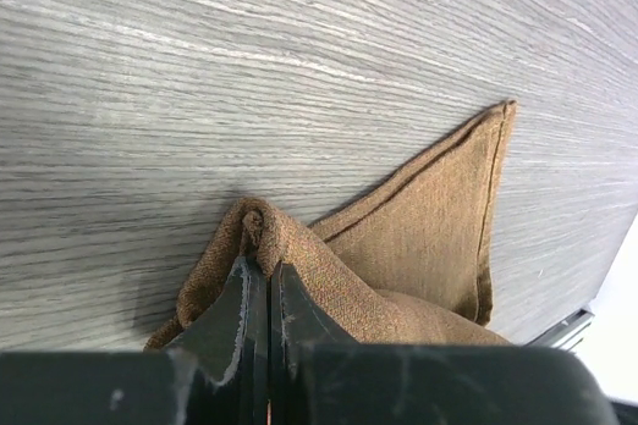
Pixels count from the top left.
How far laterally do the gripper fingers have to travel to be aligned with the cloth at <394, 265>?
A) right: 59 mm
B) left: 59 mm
A)
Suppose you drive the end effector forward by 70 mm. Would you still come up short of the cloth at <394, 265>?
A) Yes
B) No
B)
